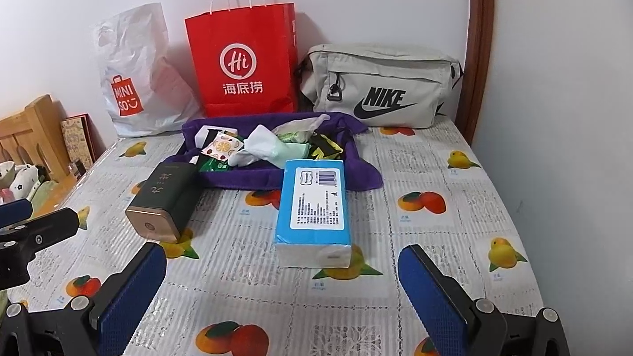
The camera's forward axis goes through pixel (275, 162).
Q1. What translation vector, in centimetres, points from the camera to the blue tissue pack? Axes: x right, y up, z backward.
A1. (3.5, -7.9, -31.0)

